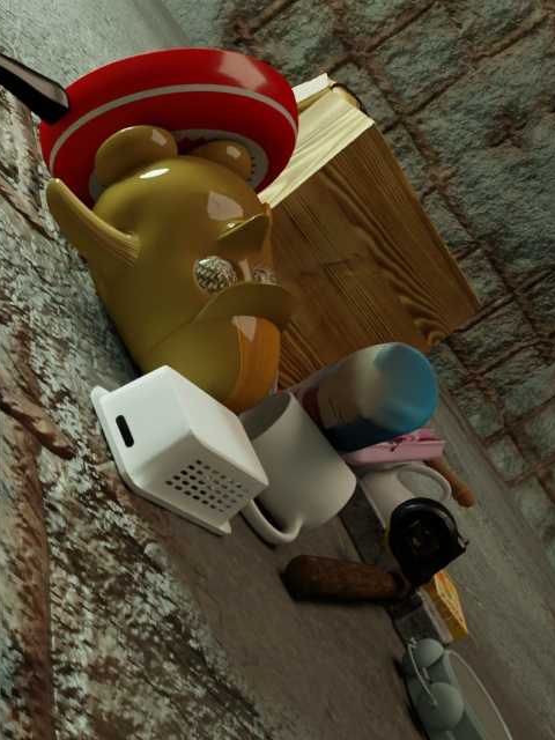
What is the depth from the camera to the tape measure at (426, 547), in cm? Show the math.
Edge pixels: (399, 504), (445, 568)
Real span across the line of sight ≈ 7.3 cm
Apparent span = √((445 − 399)² + (568 − 504)²) = 79 px
Focal length ≈ 1060 px
Distance = focal length × real span / apparent span = 1060 × 7.3 / 79 = 97.9 cm
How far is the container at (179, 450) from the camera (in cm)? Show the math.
Edge pixels: (94, 387), (250, 501)
Real span across the line of sight ≈ 12.6 cm
Apparent span = √((250 − 94)² + (501 − 387)²) = 193 px
Distance = focal length × real span / apparent span = 1060 × 12.6 / 193 = 69.2 cm
